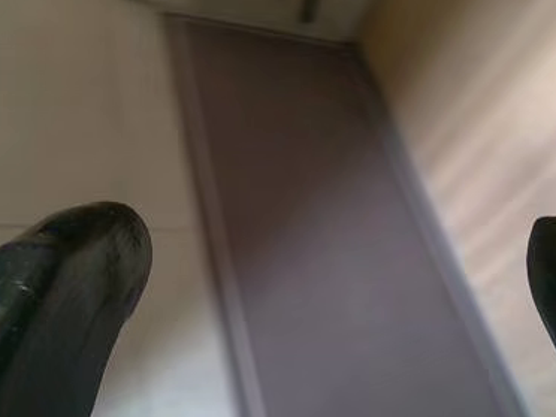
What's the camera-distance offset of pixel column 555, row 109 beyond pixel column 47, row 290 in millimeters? It's 880 mm deeper.
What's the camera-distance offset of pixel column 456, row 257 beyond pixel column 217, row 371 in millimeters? It's 306 mm deeper.
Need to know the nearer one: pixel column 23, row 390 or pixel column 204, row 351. Pixel column 23, row 390, I think.
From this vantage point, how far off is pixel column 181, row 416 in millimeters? It's roughly 790 mm from the lens.
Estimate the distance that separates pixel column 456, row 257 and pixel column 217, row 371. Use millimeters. Approximately 534 mm.
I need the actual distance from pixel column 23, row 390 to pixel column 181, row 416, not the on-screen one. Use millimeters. Approximately 776 mm.
